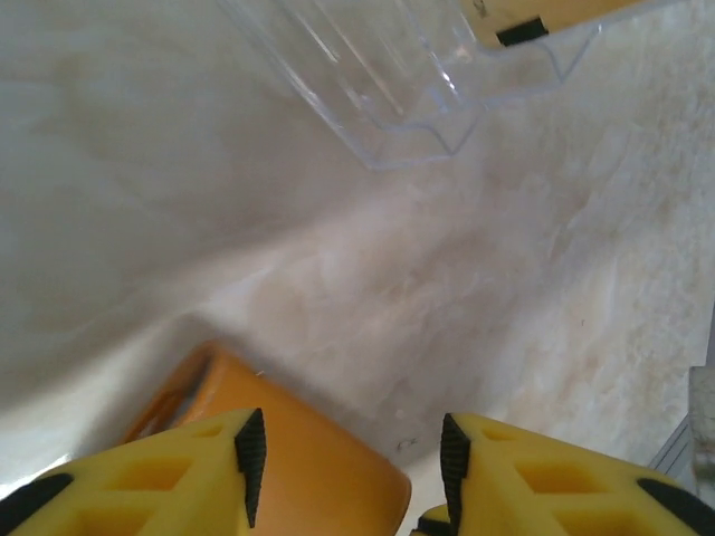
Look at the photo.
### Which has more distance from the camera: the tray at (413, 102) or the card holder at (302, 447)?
tray

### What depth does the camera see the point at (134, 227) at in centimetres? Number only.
10.6

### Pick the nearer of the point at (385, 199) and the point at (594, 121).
point at (385, 199)

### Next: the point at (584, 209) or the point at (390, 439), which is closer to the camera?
point at (390, 439)

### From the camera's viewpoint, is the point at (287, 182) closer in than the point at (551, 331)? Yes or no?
yes

